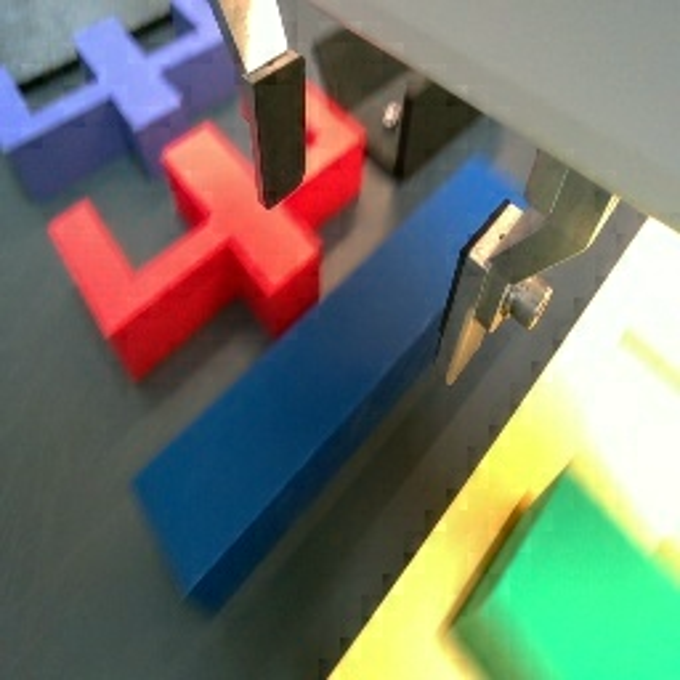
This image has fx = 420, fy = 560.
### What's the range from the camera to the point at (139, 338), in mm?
190 mm.

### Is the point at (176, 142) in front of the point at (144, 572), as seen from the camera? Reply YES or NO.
NO.

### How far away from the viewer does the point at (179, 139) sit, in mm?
261 mm.

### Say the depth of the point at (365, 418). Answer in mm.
173 mm.

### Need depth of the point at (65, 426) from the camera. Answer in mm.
190 mm.

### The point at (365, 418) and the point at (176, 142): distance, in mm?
185 mm.

